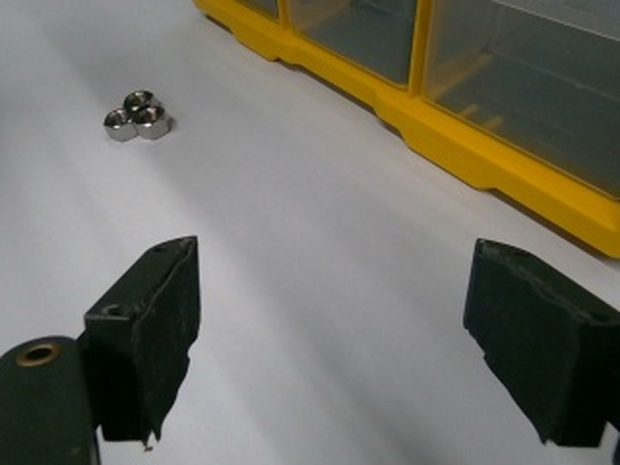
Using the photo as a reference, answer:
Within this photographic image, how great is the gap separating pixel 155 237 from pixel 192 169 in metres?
0.053

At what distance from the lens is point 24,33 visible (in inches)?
16.23

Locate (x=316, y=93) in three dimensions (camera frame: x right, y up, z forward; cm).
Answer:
(0.4, 9.6, 29.3)

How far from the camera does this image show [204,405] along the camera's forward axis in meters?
0.170

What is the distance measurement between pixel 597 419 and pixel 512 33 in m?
0.163

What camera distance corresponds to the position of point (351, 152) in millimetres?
253

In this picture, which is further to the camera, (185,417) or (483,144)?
(483,144)

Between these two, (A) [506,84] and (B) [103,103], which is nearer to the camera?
(A) [506,84]

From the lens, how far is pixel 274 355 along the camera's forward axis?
0.589 ft

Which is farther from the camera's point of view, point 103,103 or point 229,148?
point 103,103

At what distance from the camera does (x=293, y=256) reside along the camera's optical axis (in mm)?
210

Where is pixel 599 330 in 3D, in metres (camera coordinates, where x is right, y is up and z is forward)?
(0.045, -0.015, 0.067)

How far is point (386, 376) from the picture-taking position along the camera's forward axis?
17.0 centimetres

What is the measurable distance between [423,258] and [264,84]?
183mm

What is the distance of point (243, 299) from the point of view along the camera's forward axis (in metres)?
0.198

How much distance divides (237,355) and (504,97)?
0.558 feet

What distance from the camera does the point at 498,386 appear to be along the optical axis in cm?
16.3

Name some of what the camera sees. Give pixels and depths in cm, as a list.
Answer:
- nuts [134,115]: 27.8 cm
